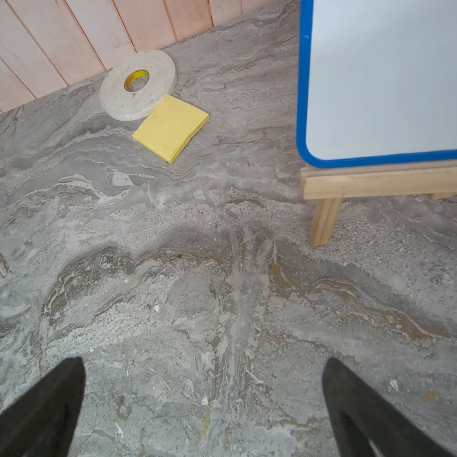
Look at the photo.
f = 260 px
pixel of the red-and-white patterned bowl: not found
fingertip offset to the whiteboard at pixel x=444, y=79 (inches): right by 5, up by 4, forward by 3
